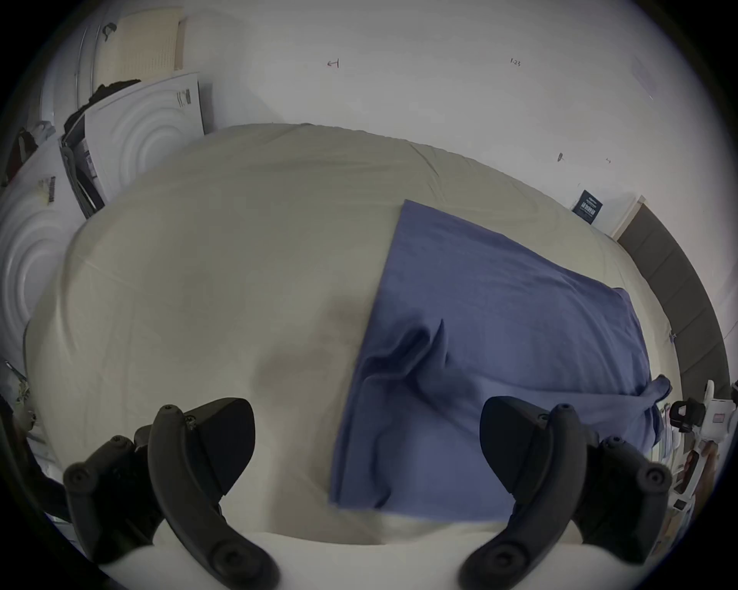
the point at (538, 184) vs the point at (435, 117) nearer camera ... point at (538, 184)
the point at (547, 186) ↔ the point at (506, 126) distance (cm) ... 43.0
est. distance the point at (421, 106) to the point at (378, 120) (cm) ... 35.8
